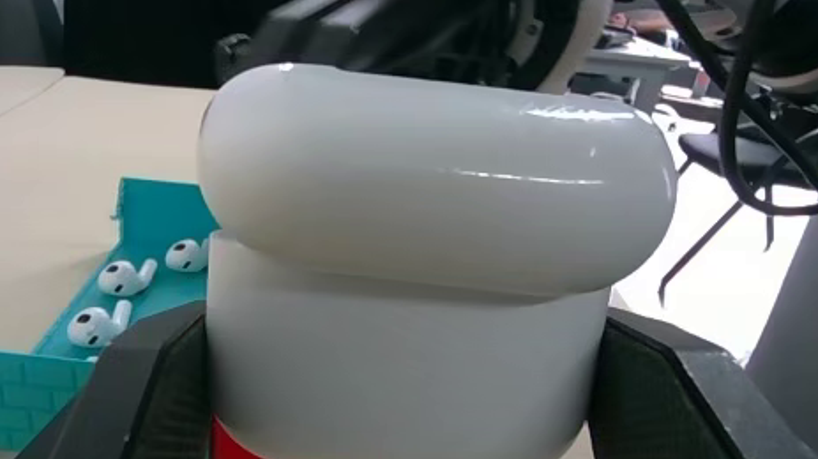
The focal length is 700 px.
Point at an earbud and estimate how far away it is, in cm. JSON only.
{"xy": [121, 279], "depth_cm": 32.2}
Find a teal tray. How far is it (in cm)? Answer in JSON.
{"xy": [15, 392], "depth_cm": 23.0}
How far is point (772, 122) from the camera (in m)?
0.25
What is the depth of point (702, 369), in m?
0.07
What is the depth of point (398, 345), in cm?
8.4
